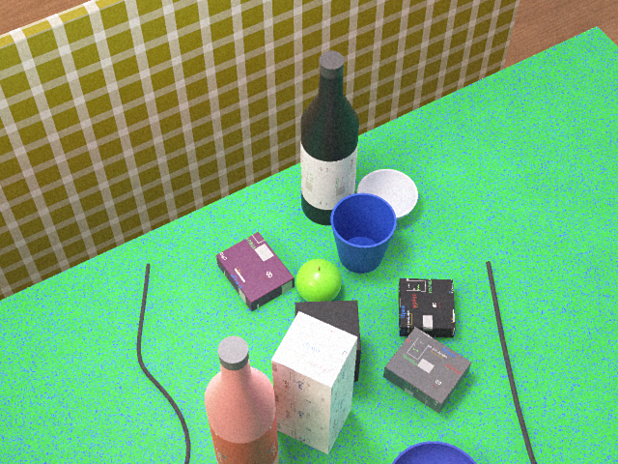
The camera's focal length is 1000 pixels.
Question: Estimate the camera's range to the box at column 427, row 369. Use a full sentence.
Answer: Measured from the camera, the box at column 427, row 369 is 1.27 metres away.

Question: The box at column 427, row 369 is how far from the bottle at column 241, row 409? Use a full sentence.
Answer: The distance separating the bottle at column 241, row 409 and the box at column 427, row 369 is roughly 0.32 metres.

Question: Quick check: how far is point column 463, row 463 from point column 287, row 162? Use a full sentence.
Answer: The segment joining point column 463, row 463 and point column 287, row 162 has a length of 0.78 metres.

Question: Which is further off, point column 477, row 364 or the bottle at column 241, row 409? Use a full sentence.
Answer: In terms of distance to the camera, between point column 477, row 364 and the bottle at column 241, row 409 the larger belongs to point column 477, row 364.

Question: How much distance separates the camera from point column 467, row 291? Use a full sentence.
Answer: Measured from the camera, point column 467, row 291 is 1.37 metres away.

